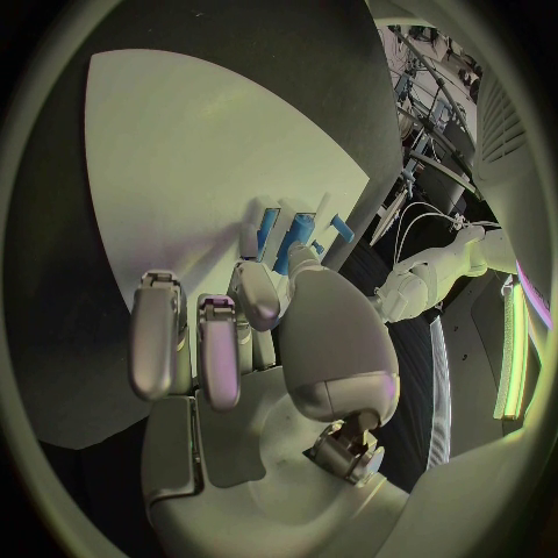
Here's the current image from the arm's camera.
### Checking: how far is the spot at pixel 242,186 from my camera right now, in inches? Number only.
4.1

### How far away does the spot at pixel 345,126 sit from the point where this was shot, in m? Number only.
0.134

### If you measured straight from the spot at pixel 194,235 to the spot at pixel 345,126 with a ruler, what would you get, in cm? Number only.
18.1

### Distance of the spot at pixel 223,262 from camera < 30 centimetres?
Yes.

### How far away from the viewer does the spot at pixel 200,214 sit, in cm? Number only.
9.5

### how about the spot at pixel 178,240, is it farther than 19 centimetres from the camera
No.

